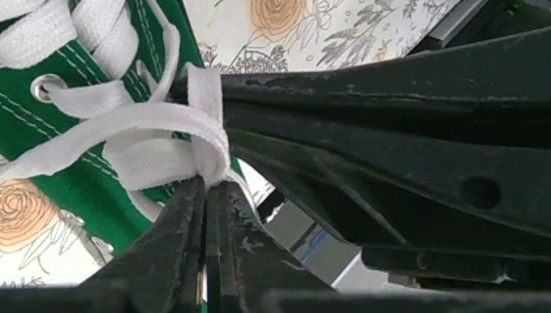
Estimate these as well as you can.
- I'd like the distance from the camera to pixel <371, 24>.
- 32.9 cm.
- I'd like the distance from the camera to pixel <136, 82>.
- 15.2 cm.
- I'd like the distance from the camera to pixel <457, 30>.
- 40.9 cm.
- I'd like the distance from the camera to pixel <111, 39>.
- 13.8 cm.
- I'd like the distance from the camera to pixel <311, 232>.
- 37.8 cm.
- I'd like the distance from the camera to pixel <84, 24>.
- 13.2 cm.
